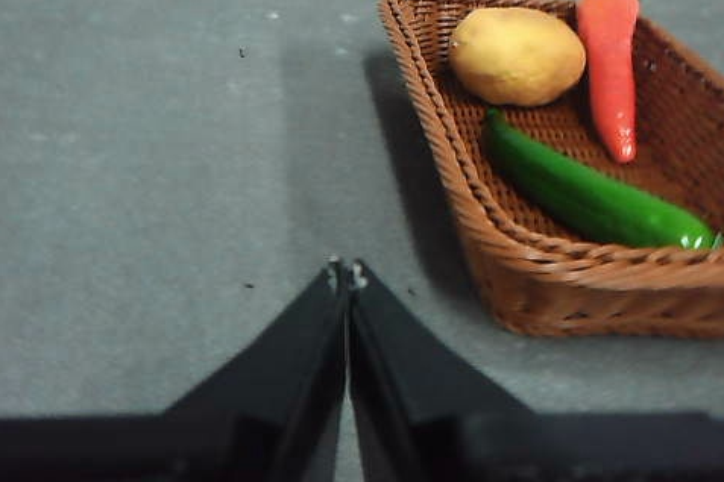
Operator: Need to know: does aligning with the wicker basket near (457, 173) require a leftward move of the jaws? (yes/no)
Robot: no
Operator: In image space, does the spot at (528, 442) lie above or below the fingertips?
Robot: below
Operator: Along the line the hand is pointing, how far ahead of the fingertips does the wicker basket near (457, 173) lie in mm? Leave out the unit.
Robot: 151
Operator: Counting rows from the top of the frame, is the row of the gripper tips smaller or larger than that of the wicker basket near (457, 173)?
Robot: larger
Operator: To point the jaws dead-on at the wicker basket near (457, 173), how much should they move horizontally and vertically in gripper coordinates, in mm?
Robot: 46 to the right, then 41 down
